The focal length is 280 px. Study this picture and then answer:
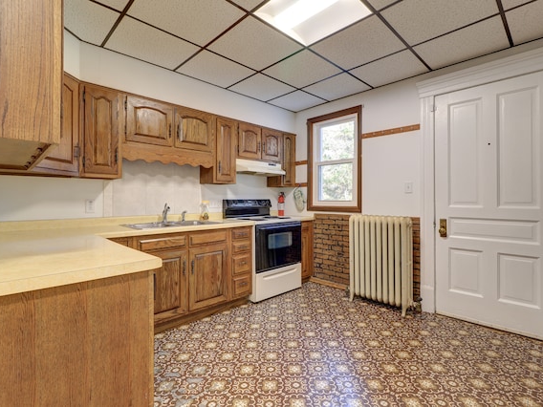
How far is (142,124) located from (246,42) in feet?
3.83

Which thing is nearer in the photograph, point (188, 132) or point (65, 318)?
point (65, 318)

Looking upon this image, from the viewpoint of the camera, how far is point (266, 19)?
6.64 feet

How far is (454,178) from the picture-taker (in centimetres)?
262

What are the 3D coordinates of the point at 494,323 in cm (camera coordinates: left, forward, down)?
(-193, 240, 104)

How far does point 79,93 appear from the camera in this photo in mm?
2238

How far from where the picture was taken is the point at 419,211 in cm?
285

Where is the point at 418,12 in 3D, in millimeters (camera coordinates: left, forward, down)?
(-1004, 1908, -1303)

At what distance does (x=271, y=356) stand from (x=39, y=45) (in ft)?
6.75

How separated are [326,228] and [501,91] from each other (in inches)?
87.4

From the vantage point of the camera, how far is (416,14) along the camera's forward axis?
1927 mm

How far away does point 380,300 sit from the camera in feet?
9.55

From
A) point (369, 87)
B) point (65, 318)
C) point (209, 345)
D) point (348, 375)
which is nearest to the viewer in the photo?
point (65, 318)

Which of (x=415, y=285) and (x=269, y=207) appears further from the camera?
(x=269, y=207)

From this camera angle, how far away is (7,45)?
26.6 inches

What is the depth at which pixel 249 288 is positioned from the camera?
3.02 m

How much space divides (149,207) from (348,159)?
2.35 m

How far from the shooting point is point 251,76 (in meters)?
2.94

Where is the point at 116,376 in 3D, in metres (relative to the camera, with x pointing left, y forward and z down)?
(0.52, 0.96, 0.58)

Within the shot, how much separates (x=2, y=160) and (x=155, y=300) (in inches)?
58.4

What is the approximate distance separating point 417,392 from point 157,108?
2.96 metres

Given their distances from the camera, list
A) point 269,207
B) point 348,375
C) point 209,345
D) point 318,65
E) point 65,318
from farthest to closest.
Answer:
point 269,207 > point 318,65 > point 209,345 > point 348,375 > point 65,318
